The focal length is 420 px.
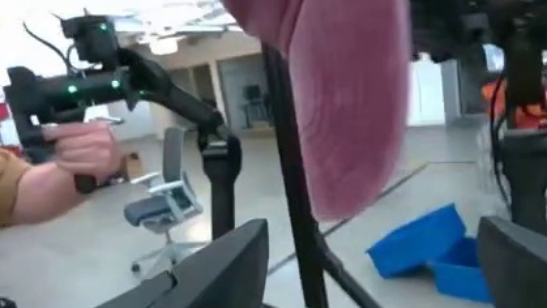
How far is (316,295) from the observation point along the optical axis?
74.3 centimetres

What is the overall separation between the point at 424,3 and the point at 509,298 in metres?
0.227

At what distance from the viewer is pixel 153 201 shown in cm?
343.1

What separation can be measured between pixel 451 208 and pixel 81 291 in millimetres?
2823

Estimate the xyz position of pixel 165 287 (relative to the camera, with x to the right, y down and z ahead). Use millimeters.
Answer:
(-17, 21, 69)

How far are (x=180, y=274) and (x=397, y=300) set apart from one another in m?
2.544

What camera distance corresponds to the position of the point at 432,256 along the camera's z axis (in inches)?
93.56

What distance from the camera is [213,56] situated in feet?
19.660

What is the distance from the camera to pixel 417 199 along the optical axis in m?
3.934

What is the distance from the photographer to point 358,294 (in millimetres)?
688

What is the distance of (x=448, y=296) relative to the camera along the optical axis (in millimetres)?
2269

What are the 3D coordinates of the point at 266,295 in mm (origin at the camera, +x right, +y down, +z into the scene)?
(-34, 932, 2770)

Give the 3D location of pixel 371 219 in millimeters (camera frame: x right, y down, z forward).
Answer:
(880, 589, 3655)

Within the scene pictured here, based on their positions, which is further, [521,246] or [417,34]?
[417,34]

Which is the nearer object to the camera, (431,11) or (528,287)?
(528,287)

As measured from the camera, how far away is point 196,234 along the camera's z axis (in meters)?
3.844

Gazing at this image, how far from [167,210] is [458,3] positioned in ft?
10.834

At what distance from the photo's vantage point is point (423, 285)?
8.041ft

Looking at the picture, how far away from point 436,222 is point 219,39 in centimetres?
438.8

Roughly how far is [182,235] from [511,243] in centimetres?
395.4

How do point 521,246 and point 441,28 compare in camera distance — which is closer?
point 521,246
